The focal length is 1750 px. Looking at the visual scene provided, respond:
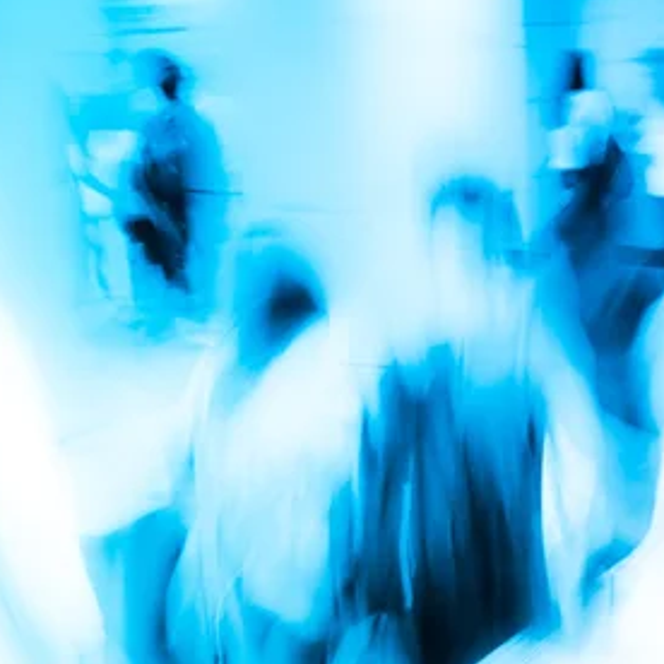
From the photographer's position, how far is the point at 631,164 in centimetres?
520

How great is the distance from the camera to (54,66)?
177 inches

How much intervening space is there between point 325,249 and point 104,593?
3.16ft

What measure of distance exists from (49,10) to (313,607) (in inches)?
72.7

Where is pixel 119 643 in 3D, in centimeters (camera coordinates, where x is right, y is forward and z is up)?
(-44, 360, -64)

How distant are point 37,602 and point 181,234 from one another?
4.98 ft

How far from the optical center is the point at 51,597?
2.86 m

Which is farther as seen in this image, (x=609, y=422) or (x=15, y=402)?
(x=609, y=422)

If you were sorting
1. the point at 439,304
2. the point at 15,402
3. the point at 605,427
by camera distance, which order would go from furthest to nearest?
1. the point at 605,427
2. the point at 439,304
3. the point at 15,402

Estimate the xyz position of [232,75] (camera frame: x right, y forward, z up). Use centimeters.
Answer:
(-24, 413, 60)

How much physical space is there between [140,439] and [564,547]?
1.35 m

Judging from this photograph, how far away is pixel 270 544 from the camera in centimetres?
355

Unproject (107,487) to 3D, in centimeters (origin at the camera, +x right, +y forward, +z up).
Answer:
(-52, 400, -36)

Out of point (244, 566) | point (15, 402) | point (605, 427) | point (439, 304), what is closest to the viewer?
point (15, 402)

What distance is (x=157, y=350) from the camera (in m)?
4.13

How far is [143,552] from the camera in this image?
3.87 m

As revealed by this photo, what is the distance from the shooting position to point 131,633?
3649mm

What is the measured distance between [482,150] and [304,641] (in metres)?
1.47

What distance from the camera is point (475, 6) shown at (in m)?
4.62

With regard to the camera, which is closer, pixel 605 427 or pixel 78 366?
pixel 78 366

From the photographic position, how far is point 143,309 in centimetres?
415

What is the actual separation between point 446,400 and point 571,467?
2.50 feet

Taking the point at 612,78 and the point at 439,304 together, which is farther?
the point at 612,78
